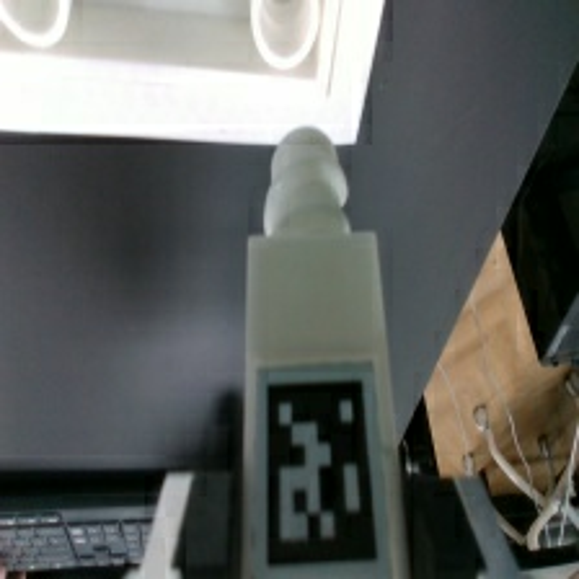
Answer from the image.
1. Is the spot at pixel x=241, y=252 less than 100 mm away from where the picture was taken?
no
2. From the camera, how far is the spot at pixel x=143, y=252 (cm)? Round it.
about 31 cm
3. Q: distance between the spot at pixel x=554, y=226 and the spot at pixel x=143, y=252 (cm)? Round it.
about 112 cm
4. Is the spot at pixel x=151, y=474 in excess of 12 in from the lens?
yes
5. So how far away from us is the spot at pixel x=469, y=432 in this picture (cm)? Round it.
about 238 cm
